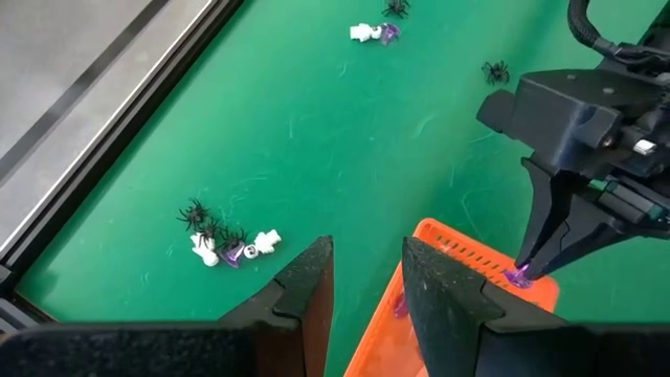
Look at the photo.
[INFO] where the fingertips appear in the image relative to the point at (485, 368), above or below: above
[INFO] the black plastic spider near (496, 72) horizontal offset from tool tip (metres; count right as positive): 0.166
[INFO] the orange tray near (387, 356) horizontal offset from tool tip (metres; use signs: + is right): 0.032
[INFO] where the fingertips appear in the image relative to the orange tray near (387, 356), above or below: above
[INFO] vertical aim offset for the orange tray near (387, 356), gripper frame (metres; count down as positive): 0.175
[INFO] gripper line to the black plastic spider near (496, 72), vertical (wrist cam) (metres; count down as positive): -0.052
